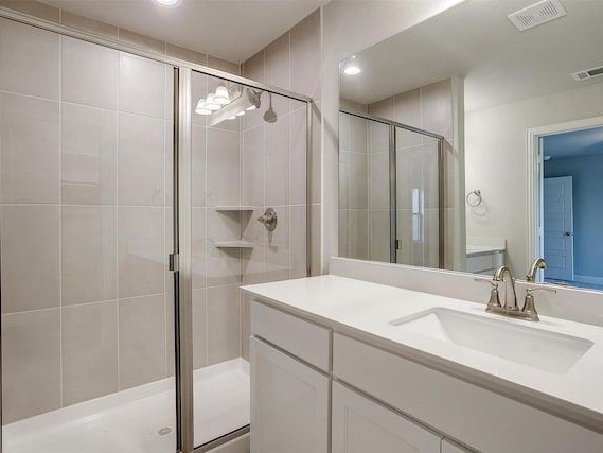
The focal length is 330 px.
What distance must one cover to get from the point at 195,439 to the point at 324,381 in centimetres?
89

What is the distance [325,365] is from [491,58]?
1218mm

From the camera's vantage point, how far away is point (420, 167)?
4.71ft

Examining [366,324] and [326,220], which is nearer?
[366,324]

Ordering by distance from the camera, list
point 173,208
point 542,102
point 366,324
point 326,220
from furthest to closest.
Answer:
point 326,220, point 173,208, point 542,102, point 366,324

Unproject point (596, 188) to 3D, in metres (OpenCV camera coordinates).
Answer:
(0.89, -0.11, 1.01)

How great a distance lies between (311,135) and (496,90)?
963mm

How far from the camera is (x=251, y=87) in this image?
173cm

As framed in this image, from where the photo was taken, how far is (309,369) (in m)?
1.06

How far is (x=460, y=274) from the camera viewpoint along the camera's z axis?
1246 mm

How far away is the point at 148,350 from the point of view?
176 cm

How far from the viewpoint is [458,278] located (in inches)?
49.0

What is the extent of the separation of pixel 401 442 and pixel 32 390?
5.63 feet

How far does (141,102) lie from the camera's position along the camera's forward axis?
1.68 metres

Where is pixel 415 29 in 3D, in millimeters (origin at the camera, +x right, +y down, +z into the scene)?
(486, -838, 1404)

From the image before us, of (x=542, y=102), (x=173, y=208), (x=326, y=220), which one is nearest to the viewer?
(x=542, y=102)

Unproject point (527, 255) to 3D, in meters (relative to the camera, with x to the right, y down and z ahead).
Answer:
(0.76, 0.10, 1.12)

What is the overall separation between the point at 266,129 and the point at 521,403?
1633mm

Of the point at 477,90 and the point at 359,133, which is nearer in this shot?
the point at 477,90

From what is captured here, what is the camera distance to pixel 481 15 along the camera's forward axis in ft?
3.97

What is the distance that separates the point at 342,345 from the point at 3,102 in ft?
4.98

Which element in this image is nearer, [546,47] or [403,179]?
[546,47]

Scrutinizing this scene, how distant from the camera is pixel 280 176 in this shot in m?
1.89
